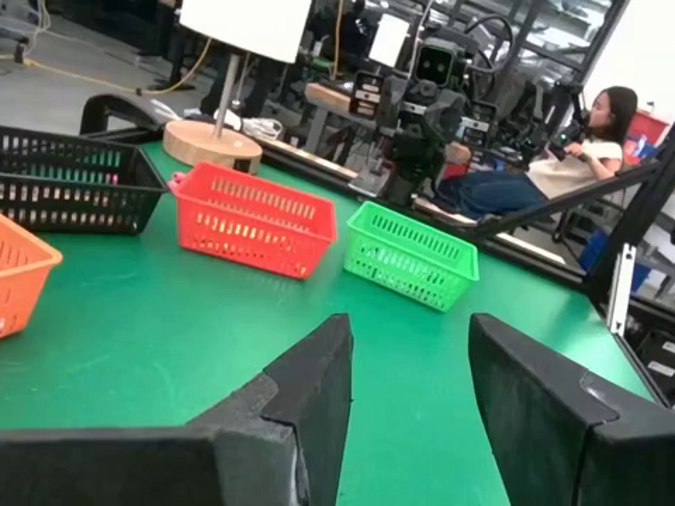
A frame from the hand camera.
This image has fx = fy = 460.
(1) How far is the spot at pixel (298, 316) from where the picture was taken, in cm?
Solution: 40.2
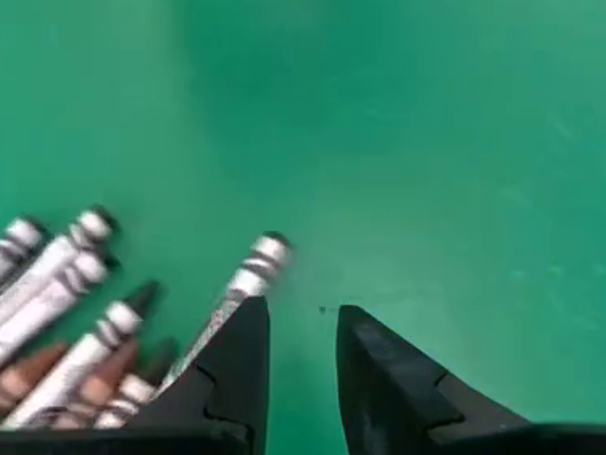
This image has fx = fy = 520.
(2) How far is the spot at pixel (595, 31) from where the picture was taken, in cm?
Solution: 18.4
